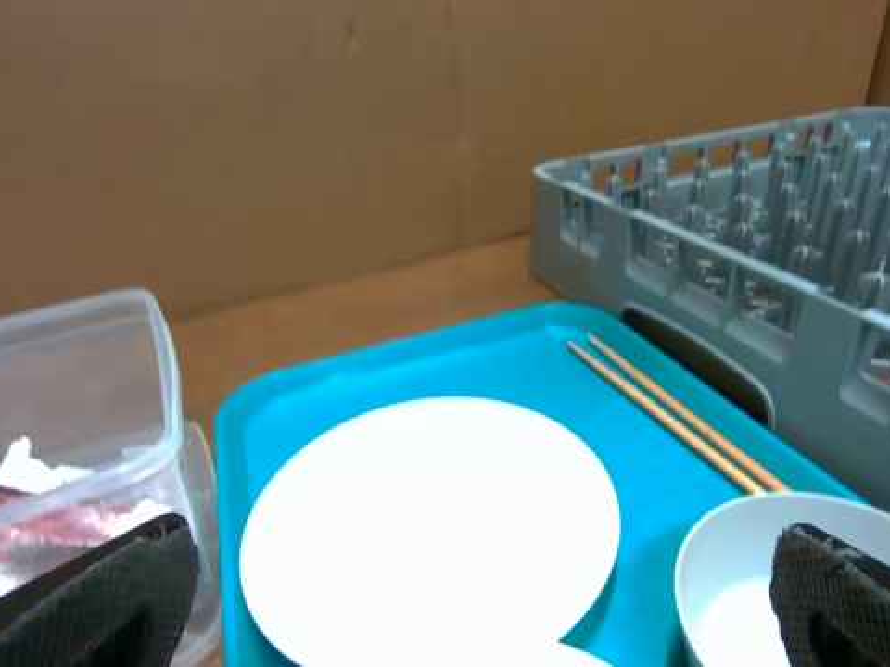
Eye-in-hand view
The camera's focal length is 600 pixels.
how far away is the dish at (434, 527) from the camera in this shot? 316 millimeters
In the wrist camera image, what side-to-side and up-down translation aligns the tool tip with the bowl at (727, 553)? Right by 108 millimeters; down by 132 millimeters
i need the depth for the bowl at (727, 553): 267 millimeters
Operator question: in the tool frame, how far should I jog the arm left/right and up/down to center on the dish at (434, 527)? Left by 27 millimeters; down by 157 millimeters
